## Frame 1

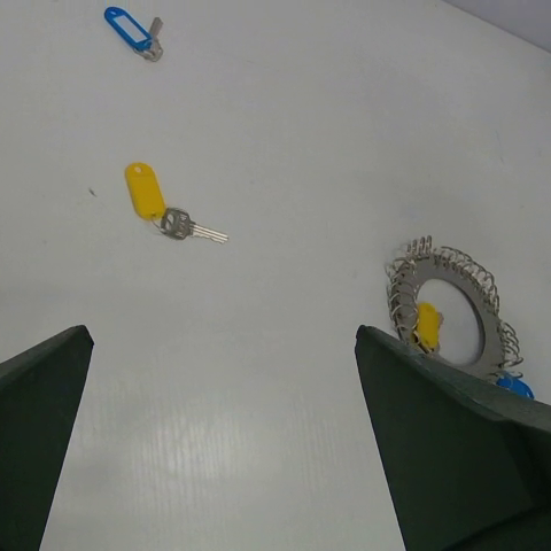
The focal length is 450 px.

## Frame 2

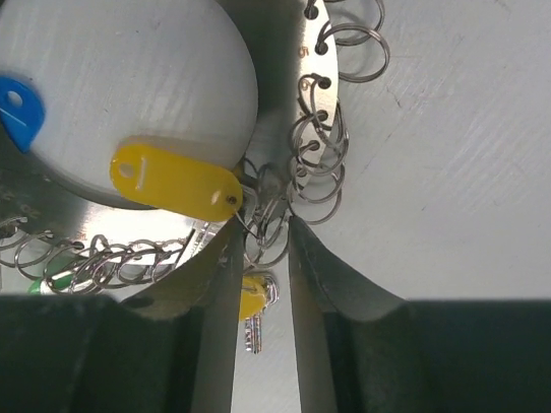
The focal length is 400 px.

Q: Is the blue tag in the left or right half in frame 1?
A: left
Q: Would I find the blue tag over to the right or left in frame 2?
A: left
